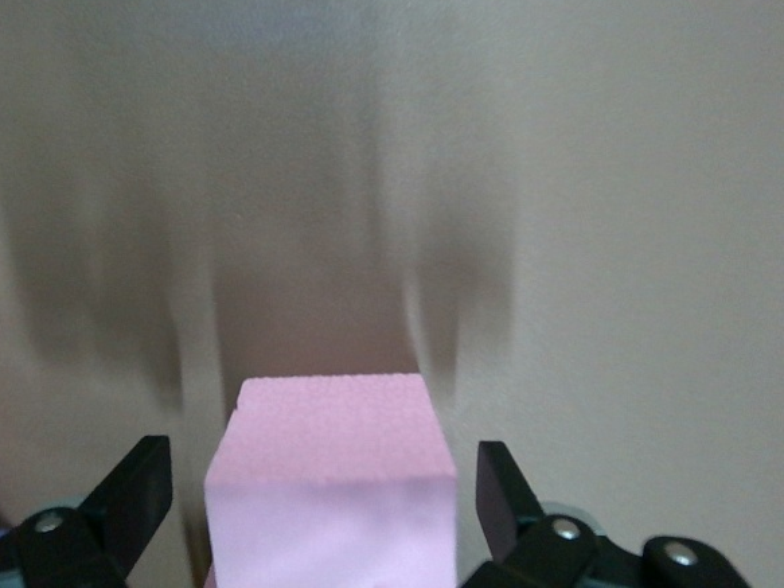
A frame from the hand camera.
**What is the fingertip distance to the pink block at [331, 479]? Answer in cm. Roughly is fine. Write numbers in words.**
Five centimetres.

